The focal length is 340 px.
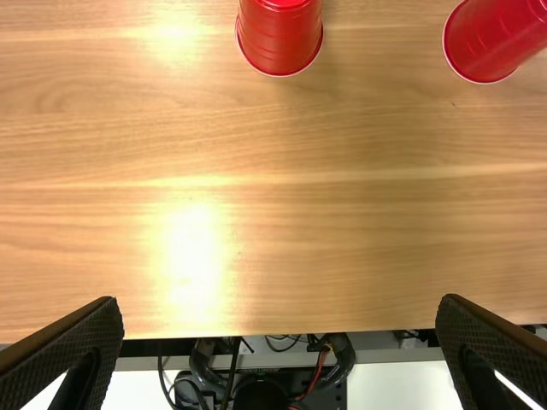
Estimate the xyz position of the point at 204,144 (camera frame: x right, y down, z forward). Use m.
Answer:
(-0.079, -0.065, 0.368)

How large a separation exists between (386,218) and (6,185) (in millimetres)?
425

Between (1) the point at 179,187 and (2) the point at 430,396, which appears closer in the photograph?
(1) the point at 179,187

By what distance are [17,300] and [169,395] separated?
20.4 centimetres

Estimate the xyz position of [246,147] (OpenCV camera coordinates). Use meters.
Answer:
(-0.033, -0.062, 0.369)

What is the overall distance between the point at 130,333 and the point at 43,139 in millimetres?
238

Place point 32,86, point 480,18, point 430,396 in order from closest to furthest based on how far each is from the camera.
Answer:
1. point 480,18
2. point 32,86
3. point 430,396

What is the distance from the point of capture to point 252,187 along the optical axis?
1.223 feet

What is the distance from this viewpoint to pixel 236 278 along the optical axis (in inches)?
14.93

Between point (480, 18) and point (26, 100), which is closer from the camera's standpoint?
point (480, 18)

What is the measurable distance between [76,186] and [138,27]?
186 millimetres

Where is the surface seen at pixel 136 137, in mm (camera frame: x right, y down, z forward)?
(-154, -72, 366)

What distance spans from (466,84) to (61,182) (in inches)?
18.22

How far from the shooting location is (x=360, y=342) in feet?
1.330

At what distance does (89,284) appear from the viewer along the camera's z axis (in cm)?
37.6

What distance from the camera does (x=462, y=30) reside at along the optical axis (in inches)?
13.30

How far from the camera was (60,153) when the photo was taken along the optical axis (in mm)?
365

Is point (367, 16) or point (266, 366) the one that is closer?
point (367, 16)

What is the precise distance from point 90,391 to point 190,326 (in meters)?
0.336

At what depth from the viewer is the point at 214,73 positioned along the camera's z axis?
1.190 ft

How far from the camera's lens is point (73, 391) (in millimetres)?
64

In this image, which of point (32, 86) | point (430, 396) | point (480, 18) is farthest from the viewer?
point (430, 396)

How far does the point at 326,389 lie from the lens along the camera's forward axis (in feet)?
1.219
